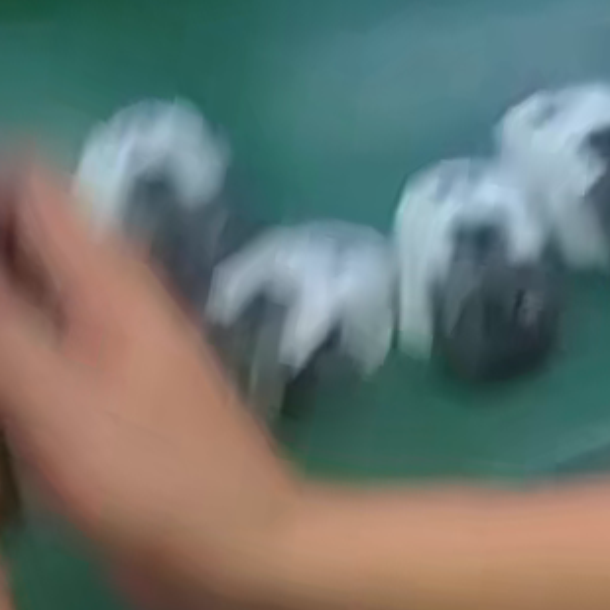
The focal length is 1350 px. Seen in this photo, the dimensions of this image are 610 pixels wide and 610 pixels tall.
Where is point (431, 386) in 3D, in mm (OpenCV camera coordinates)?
(53, 34, 562)

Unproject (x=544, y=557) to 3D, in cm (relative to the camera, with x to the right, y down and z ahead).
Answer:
(6.5, 6.9, 36.2)

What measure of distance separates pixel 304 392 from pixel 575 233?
5.38 inches

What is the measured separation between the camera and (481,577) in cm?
36.1

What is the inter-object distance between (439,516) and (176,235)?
263mm

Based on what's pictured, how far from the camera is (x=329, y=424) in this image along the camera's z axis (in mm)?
556

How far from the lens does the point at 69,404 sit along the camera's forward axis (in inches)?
13.89

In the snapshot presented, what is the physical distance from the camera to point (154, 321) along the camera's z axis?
14.72 inches

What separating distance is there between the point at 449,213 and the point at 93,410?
0.249 metres

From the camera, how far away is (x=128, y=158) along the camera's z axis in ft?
2.138

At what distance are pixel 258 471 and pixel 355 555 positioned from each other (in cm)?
3.5

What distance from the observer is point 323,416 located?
0.555 m

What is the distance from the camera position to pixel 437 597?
361 mm

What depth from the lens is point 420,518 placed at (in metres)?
0.361

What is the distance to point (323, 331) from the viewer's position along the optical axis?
55.6 centimetres

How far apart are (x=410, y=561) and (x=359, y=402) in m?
0.203

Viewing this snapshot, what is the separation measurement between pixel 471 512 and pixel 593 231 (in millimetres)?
247

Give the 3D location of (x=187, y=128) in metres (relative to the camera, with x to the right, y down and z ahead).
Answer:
(-0.053, -0.081, 0.651)
